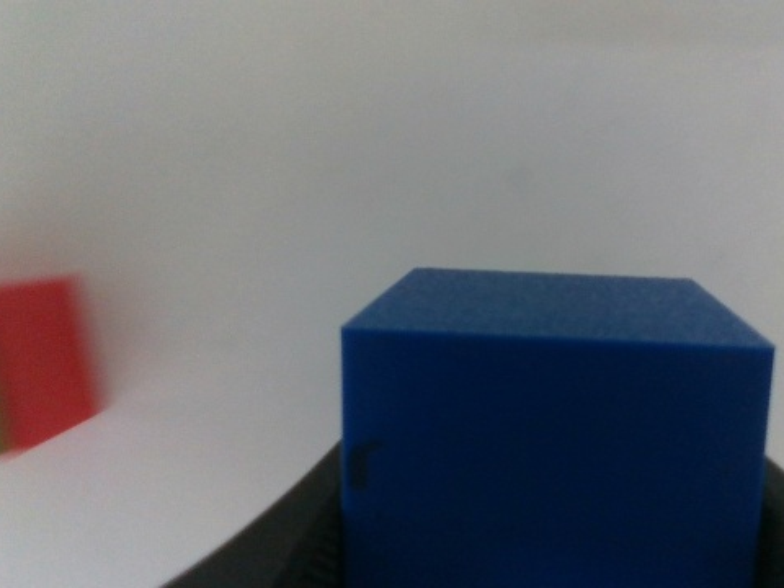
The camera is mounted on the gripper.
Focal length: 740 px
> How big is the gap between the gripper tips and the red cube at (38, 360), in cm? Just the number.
18.8
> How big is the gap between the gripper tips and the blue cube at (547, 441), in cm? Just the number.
2.8
